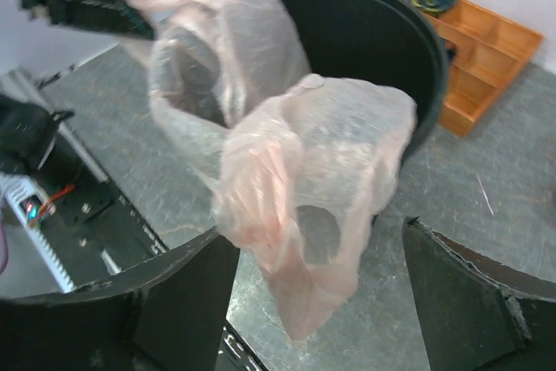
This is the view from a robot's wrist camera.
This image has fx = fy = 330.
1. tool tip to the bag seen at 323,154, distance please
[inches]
About 2.0 inches straight-line.
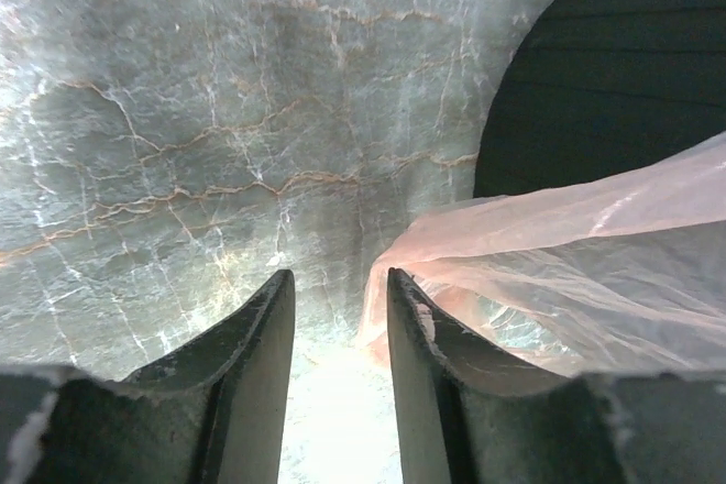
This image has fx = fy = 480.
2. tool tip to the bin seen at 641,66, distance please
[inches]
About 4.7 inches straight-line.
